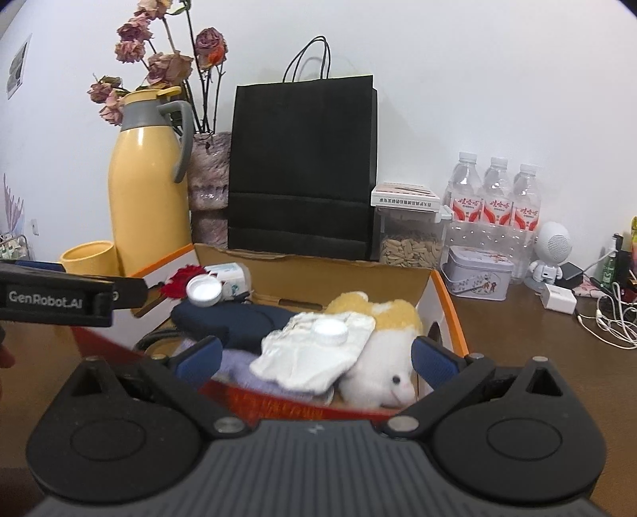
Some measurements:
Q: From this vantage point, how far off is the cap seen at x=329, y=333?
A: approx. 22.3 cm
Q: From this vantage point, how far off is the box seen at x=449, y=313?
A: approx. 23.8 cm
Q: From this vantage point, how far off is the white cloth seen at x=315, y=358?
A: approx. 20.9 cm
Q: From this vantage point, how far off is the plush toy seen at x=382, y=358?
A: approx. 22.4 cm
Q: From this vantage point, how far off is the spot at x=356, y=373?
A: approx. 21.1 cm
Q: From this vantage point, how far off is the spot at x=399, y=226?
A: approx. 44.2 cm
Q: How far is the tin seen at x=476, y=275 from me, looking through this camera?
A: approx. 41.2 cm
Q: delta depth the spot at x=401, y=115 vs the spot at x=318, y=278?
A: approx. 11.7 cm
